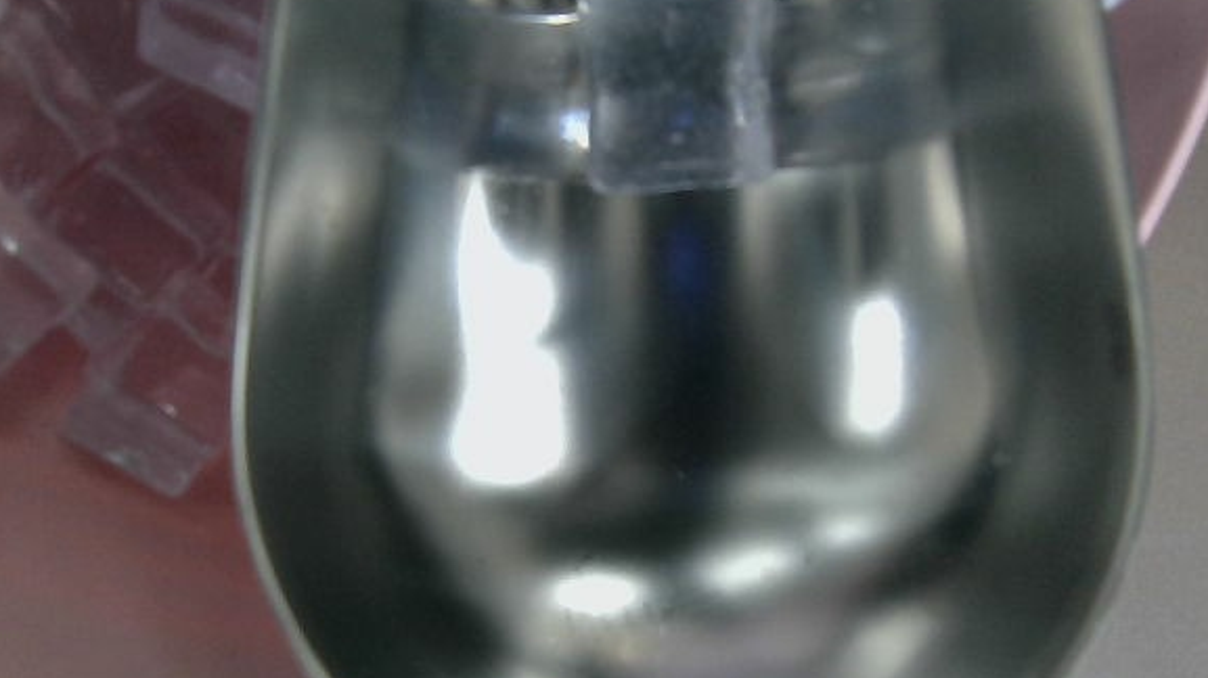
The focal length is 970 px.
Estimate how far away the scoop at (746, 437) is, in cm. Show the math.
Actual span: about 10.3 cm
Edge pixels: (237, 437), (1146, 437)
Span in pixels = 1146 - 237 = 909 px
Distance from the camera = focal length * actual span / span in pixels = 970 * 10.3 / 909 = 11.0 cm
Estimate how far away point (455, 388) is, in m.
0.113
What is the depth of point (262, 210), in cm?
10.4
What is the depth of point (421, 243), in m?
0.111
